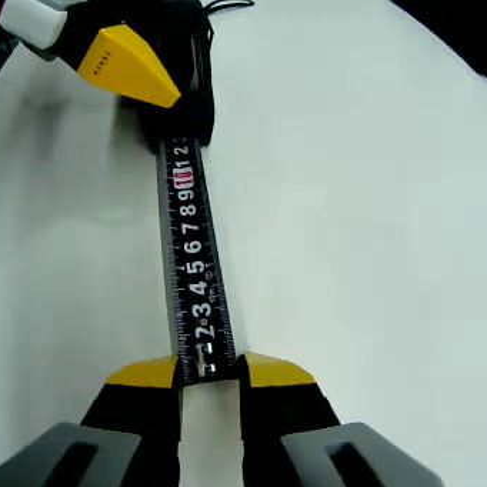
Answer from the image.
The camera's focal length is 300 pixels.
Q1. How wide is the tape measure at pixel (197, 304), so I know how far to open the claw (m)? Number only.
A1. 0.024

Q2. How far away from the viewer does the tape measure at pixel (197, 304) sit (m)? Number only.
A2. 0.123

